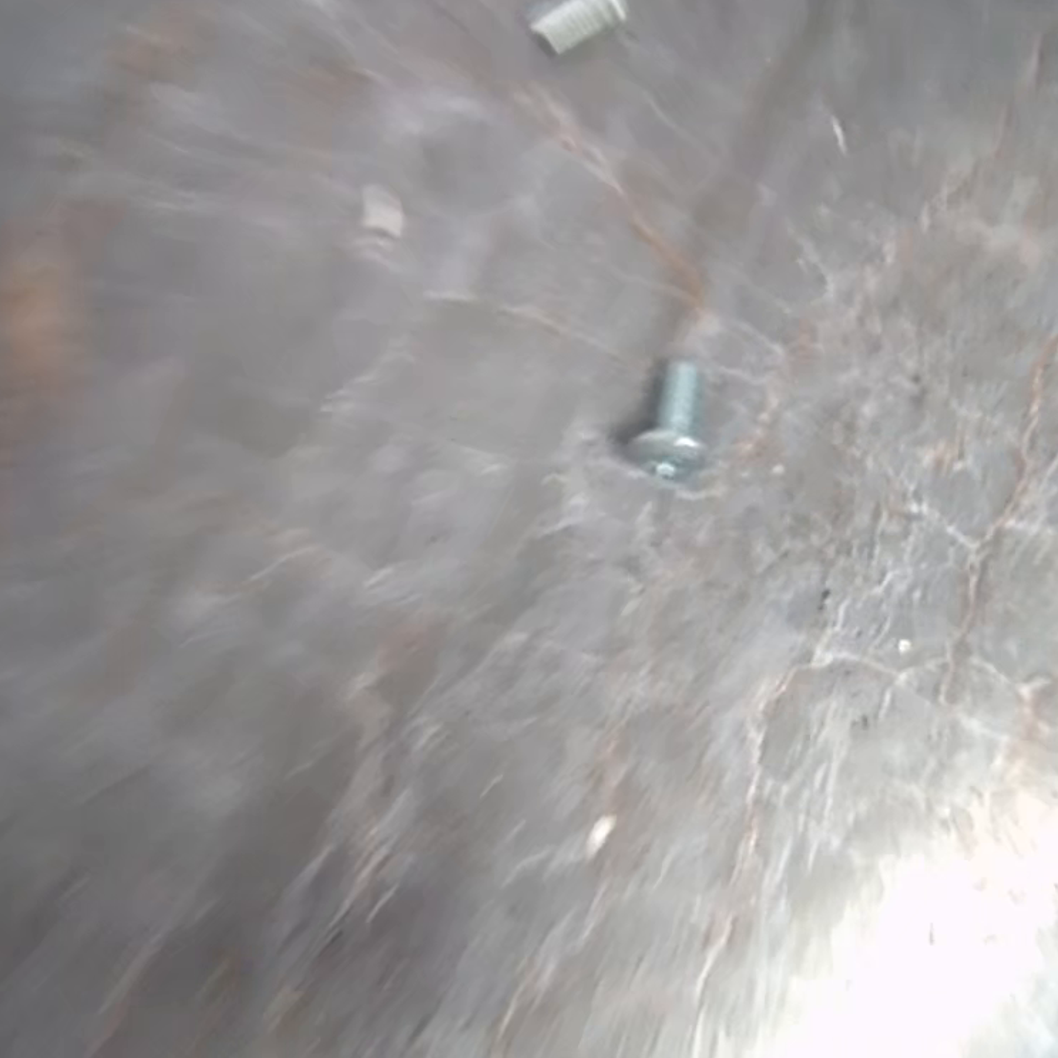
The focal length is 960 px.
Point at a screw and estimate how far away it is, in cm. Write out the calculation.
Location: (668, 450)
Opposite edges: (654, 475), (700, 377)
Apparent span = sqrt((700 - 654)**2 + (475 - 377)**2) = 108 px
True span ~ 1.6 cm
Depth = focal length * true span / apparent span = 960 * 1.6 / 108 = 14.2 cm
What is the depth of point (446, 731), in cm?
14.6
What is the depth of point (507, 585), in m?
0.148
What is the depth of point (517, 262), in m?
0.150
